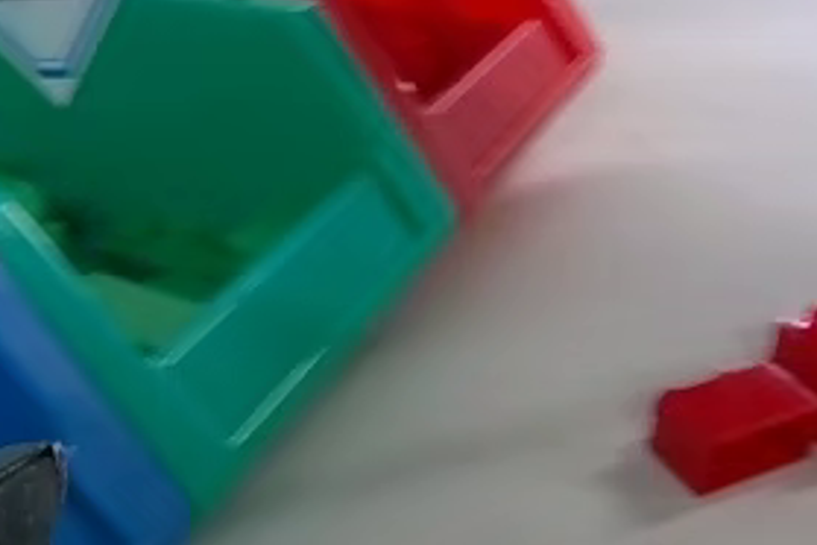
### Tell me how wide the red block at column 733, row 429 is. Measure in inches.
0.9 inches

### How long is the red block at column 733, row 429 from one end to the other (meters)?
0.035 meters

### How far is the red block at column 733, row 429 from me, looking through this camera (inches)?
9.7 inches

